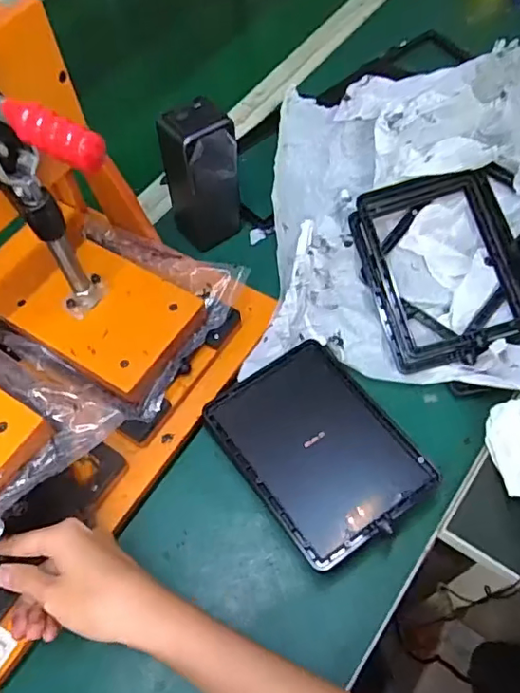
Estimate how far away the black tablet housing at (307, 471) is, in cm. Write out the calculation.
Opposite edges: (263, 367), (391, 533)
Real size ≈ 16.7 cm
Size in pixels = √((391 − 263)² + (533 − 367)²) = 210 px
Focal length ≈ 550 px
Distance = focal length × real size / size in pixels = 550 × 16.7 / 210 = 43.7 cm
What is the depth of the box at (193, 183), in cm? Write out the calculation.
Opposite edges: (188, 103), (216, 246)
Real size ≈ 13.9 cm
Size in pixels = √((216 − 188)² + (246 − 103)²) = 146 px
Distance = focal length × real size / size in pixels = 550 × 13.9 / 146 = 52.4 cm
